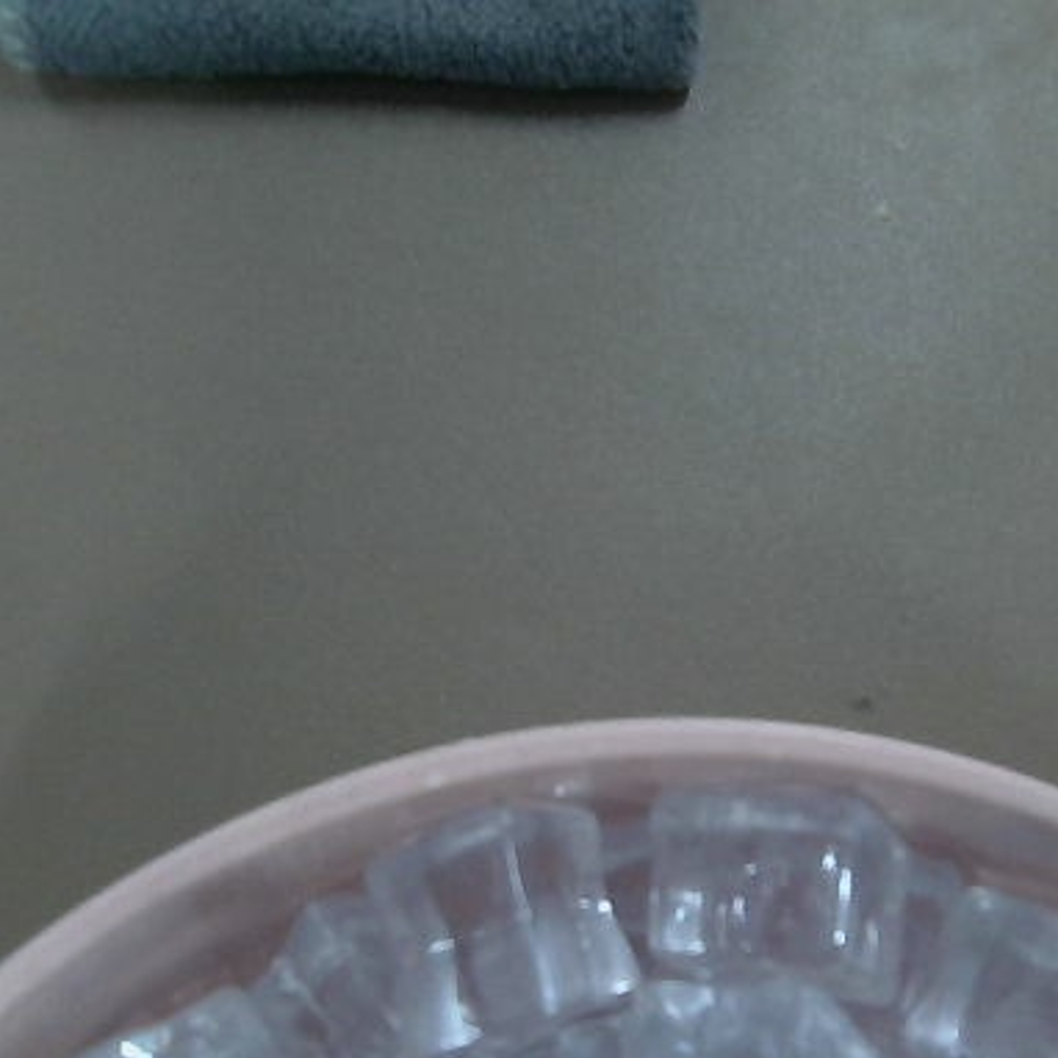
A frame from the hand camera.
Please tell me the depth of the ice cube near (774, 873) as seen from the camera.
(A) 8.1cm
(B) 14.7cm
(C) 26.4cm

B

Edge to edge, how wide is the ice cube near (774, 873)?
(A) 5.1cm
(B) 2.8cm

B

